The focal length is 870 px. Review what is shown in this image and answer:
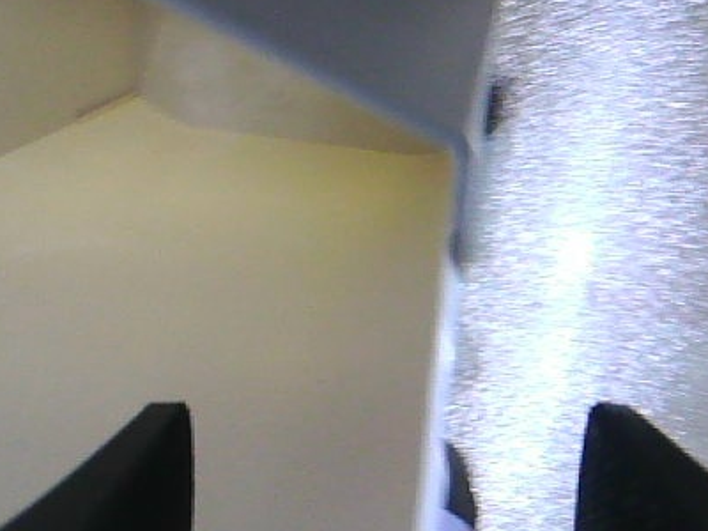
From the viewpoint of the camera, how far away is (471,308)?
66.3 cm

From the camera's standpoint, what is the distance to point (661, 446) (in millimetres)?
104

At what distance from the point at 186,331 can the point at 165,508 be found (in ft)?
0.75

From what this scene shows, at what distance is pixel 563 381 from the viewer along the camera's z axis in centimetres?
67.3

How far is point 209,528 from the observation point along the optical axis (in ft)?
0.81

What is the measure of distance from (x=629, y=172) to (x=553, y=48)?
0.335 ft

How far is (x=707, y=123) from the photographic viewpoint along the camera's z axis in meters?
0.58

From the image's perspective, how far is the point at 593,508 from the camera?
4.48 inches

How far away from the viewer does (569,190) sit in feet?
2.03

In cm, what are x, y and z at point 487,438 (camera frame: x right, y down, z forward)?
(10.7, 13.8, 70.4)

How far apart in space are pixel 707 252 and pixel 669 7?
0.17m

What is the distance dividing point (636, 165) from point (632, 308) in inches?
4.29

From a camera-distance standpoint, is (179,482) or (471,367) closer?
(179,482)

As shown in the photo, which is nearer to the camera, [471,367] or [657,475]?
[657,475]

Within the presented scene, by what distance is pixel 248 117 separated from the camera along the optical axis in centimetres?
54.3

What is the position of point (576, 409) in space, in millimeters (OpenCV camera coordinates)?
(173, 112, 679)

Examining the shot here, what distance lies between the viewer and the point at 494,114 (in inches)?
20.95

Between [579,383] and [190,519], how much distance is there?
586 mm

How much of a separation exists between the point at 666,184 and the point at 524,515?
29.8 cm

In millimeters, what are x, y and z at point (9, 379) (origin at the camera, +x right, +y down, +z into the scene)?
(-122, 40, 318)

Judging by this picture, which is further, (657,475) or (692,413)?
(692,413)
